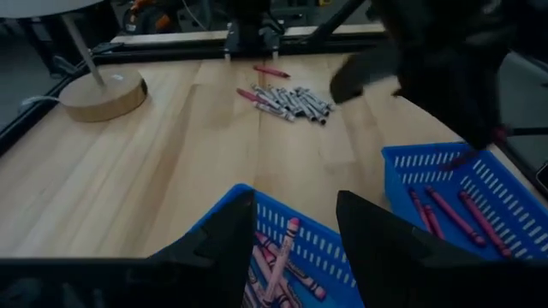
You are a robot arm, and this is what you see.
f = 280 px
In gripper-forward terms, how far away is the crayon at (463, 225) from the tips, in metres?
roughly 0.146 m

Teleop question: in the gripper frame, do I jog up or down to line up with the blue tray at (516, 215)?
down

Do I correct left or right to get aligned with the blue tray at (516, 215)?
right

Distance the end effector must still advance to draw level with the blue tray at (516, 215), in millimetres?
roughly 128 mm

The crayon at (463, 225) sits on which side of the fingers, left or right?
right

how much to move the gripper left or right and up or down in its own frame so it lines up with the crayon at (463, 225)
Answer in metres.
right by 0.183 m, then down by 0.108 m

